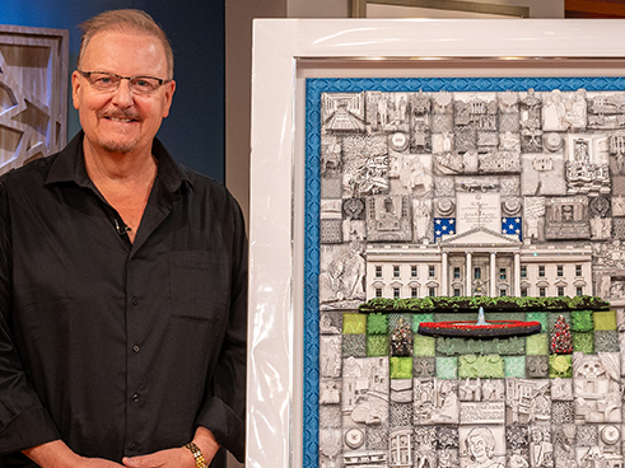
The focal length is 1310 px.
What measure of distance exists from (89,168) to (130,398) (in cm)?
41

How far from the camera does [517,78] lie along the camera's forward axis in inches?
88.6

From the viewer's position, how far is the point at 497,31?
2.24 m

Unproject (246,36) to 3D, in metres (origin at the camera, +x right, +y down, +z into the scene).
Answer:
(-0.18, -0.55, 3.70)

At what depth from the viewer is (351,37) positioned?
7.38 feet

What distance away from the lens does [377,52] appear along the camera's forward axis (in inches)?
88.4

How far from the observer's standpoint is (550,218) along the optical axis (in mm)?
2197

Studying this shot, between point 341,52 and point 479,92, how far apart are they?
245 millimetres

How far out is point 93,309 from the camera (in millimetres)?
2249

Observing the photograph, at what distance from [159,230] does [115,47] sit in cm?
33

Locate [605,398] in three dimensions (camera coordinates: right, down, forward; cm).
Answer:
(49, 27, 214)

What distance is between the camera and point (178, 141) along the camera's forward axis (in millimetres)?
4670

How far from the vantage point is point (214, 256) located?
2.35m

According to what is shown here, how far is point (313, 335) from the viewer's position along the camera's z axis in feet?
7.10

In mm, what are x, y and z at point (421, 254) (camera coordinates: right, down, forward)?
(183, 35, 2183)

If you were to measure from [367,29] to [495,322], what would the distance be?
21.6 inches

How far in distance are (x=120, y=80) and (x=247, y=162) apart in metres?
1.47

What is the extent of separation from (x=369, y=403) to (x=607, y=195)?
0.54 metres
